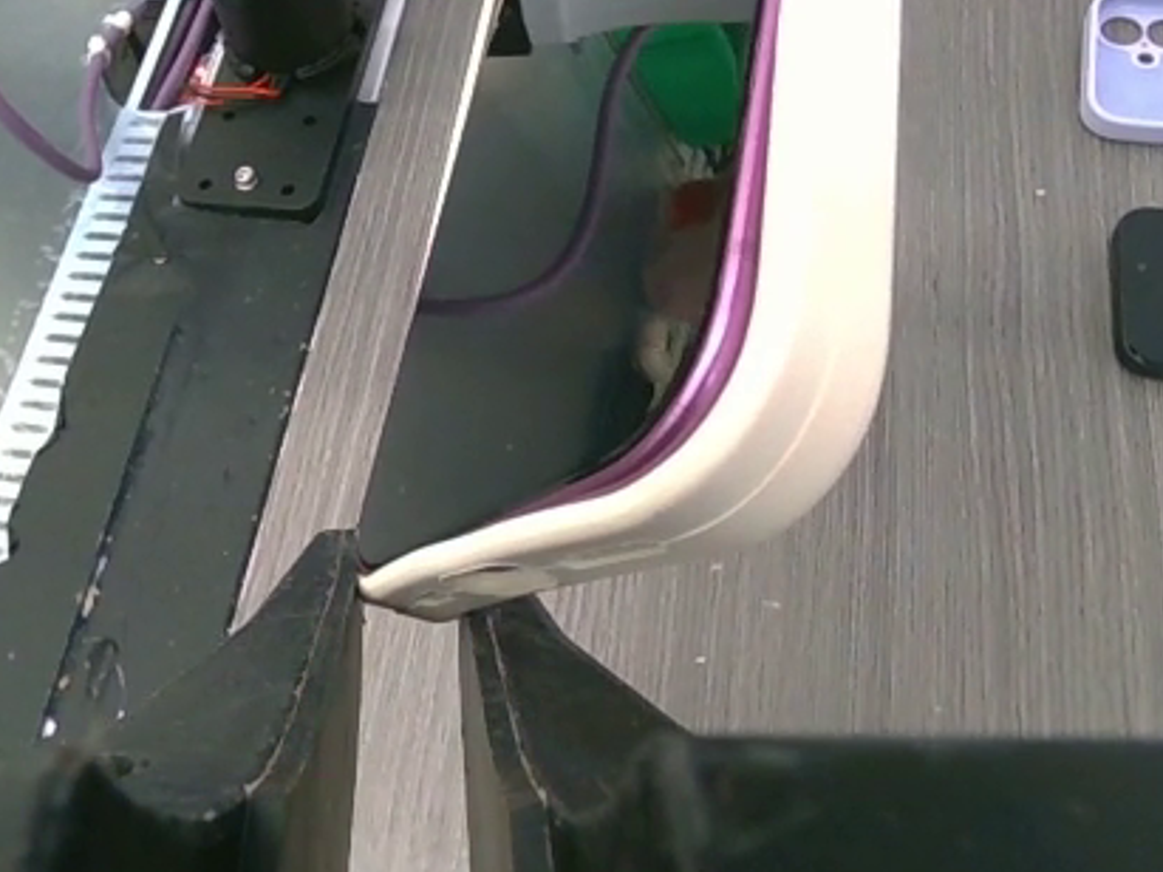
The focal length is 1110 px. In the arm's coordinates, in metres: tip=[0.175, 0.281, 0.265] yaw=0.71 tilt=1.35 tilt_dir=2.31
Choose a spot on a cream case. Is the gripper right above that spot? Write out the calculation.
Cream case: at (822, 327)
Where the gripper would land: (513, 828)
Offset right in the image ≈ 0.038 m
Offset up in the image ≈ -0.011 m, after correcting for the viewing angle (in raw pixels, the point is above the landing spot)
Image right, in the arm's axes = (cos(yaw), sin(yaw)) = (cos(0.71), sin(0.71)) = (0.758, 0.652)
Image up, in the arm's axes = (-sin(yaw), cos(yaw)) = (-0.652, 0.758)
Move = offset right × image right + offset up × image up = 0.038 × (0.758, 0.652) + (-0.011) × (-0.652, 0.758) = (0.036, 0.016) m
Goal = tip + move = (0.175, 0.281) + (0.036, 0.016) = (0.211, 0.297) m
Distance to move = √(0.036² + 0.016²) = 0.039 m
Lined up (within 0.02 m)? 0.039 ≥ 0.02, so no
